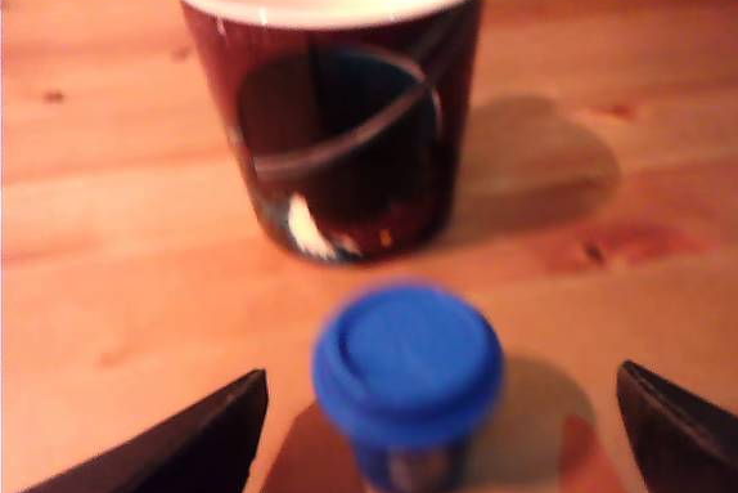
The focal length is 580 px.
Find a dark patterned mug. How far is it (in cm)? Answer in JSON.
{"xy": [336, 44], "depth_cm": 12.9}
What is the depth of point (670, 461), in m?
0.108
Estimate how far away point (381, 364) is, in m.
0.104
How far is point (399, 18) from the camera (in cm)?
12.9
